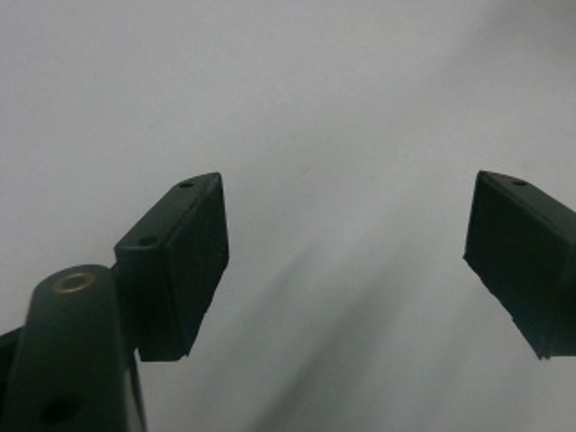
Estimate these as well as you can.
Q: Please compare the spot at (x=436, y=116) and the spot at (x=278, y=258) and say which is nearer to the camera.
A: spot at (x=278, y=258)
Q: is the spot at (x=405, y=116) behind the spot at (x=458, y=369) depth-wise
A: yes
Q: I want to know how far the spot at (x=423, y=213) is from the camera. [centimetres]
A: 14.3
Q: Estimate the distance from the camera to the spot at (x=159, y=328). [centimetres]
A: 7.9
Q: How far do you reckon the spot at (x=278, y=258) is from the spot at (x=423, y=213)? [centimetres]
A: 5.7
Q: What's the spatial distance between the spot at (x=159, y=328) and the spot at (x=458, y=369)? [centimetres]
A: 9.2
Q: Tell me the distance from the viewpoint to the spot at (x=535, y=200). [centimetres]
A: 8.0
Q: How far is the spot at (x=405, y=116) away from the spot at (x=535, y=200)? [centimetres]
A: 9.3
